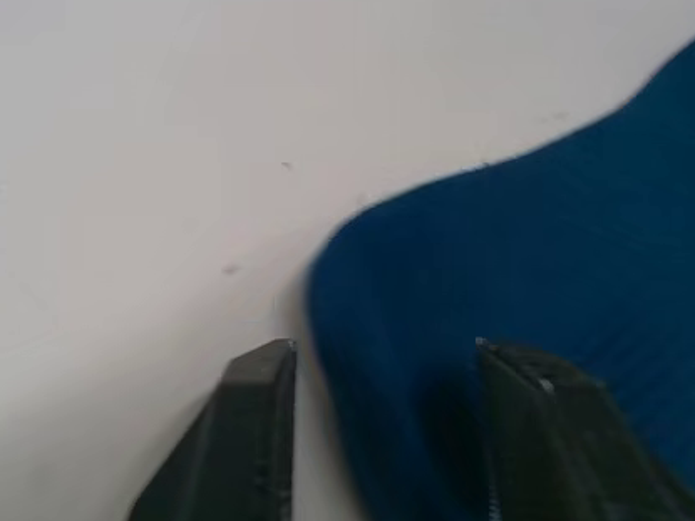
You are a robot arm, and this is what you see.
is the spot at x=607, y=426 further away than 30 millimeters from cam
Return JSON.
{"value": true}
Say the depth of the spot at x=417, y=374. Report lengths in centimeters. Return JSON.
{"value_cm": 10.2}
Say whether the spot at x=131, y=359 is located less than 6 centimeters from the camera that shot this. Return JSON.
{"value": false}
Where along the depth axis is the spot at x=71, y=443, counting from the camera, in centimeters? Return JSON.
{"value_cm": 9.5}
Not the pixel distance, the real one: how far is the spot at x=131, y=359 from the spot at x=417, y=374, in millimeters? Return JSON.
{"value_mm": 45}
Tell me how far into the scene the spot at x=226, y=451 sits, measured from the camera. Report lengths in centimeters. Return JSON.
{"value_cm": 6.6}
